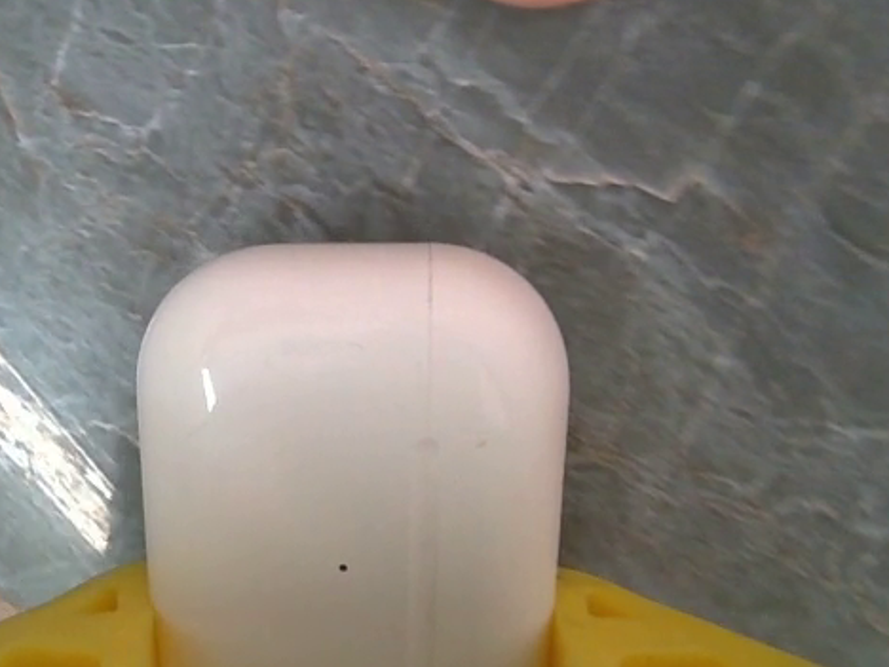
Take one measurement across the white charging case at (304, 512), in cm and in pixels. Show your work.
True span ≈ 4.3 cm
Edges: (147, 512), (559, 512)
Span in the image = 559 - 147 = 412 px
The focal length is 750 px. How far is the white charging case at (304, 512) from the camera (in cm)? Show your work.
Depth = focal length × true span / span in the image = 750 × 4.3 / 412 = 7.8 cm
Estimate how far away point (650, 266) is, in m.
0.10
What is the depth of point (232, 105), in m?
0.09
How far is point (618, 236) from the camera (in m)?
0.09
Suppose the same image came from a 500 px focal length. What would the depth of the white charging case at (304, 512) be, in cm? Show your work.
Depth = focal length × true span / span in the image = 500 × 4.3 / 412 = 5.2 cm
